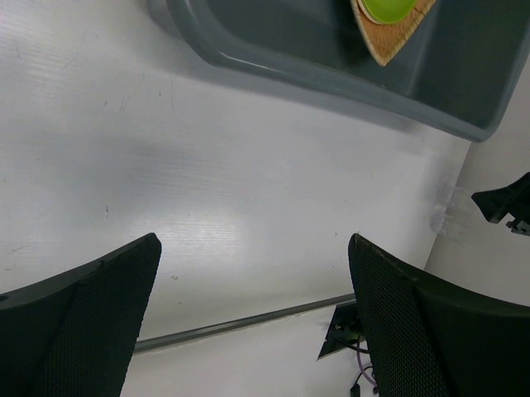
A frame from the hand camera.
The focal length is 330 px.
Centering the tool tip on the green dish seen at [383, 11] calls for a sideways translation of 15.4 centimeters right.
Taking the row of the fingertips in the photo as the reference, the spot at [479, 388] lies below it.
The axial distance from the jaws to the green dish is 36.7 centimeters.
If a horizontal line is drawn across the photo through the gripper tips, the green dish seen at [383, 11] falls above it.
